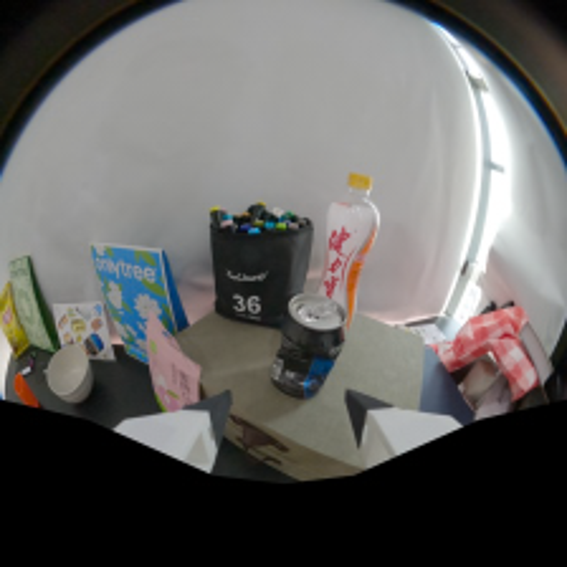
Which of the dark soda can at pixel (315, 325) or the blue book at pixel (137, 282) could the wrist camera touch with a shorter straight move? the dark soda can
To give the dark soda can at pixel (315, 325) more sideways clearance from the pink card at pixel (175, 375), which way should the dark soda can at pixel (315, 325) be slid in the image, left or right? right
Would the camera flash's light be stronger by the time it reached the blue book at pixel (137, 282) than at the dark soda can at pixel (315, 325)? no
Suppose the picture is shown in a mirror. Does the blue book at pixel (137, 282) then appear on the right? yes
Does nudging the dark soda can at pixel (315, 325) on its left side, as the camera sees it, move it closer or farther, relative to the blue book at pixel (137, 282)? farther
